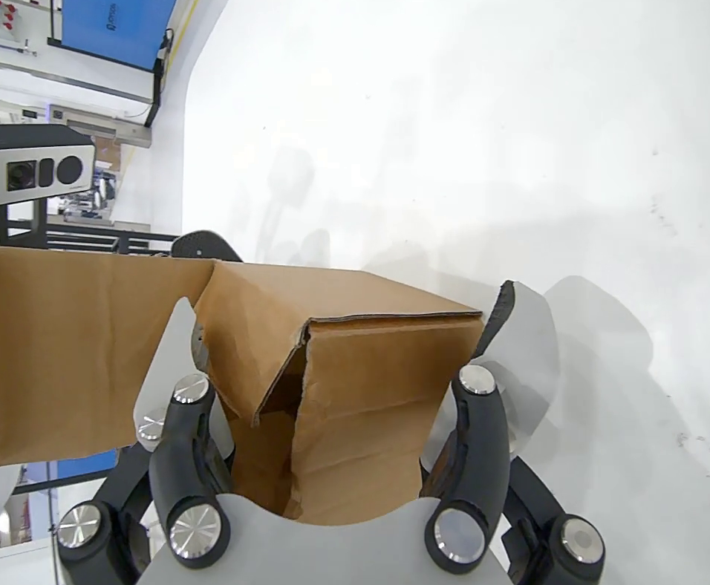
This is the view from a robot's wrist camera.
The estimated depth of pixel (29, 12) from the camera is 280.2 cm.
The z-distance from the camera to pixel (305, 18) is 25.1 cm.
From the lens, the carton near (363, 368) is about 10.2 cm away.
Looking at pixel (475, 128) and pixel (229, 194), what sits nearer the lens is pixel (475, 128).
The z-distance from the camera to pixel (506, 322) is 9.4 cm.
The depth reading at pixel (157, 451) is 7.3 cm.
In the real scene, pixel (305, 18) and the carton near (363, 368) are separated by 26.8 cm, point to point.
